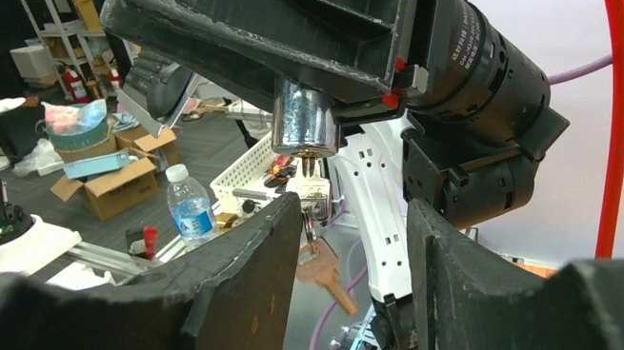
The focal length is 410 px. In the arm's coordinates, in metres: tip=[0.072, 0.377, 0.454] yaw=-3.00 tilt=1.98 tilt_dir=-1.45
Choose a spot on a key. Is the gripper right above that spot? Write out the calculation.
Key: pixel (307, 184)
Where the gripper would land: (352, 201)
Offset right in the picture: about -0.015 m
Offset up in the picture: about 0.001 m
Picture right, in the arm's axes = (cos(yaw), sin(yaw)) = (cos(-3.00), sin(-3.00)) = (-0.990, -0.141)
Picture up, in the arm's axes = (-sin(yaw), cos(yaw)) = (0.141, -0.990)
Move = offset right * picture right + offset up * picture up = -0.015 * (-0.990, -0.141) + 0.001 * (0.141, -0.990) = (0.015, 0.001) m
Target = tip + move = (0.072, 0.377) + (0.015, 0.001) = (0.087, 0.378) m
Length of the move = sqrt(0.015^2 + 0.001^2) = 0.015 m
Lined up (within 0.02 m)? 0.015 < 0.02, so yes
